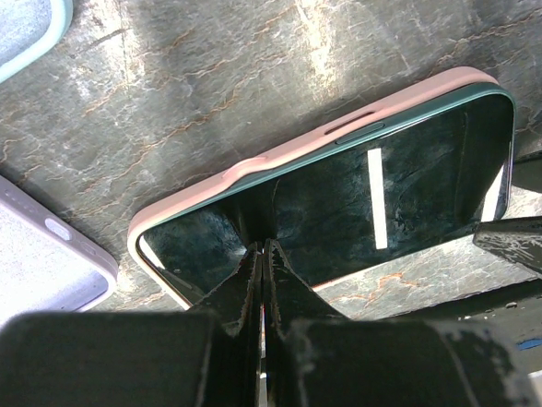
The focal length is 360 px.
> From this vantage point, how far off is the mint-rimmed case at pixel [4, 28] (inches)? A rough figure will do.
Around 4 in.
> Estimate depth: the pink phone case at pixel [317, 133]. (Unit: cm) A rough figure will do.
I'd estimate 13 cm.
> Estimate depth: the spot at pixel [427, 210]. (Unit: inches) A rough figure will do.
Depth: 6 in.
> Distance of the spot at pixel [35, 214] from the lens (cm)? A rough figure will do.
Close to 13 cm.
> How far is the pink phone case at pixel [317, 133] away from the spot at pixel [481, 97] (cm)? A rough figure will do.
roughly 5 cm
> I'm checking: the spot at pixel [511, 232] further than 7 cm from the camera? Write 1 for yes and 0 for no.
1
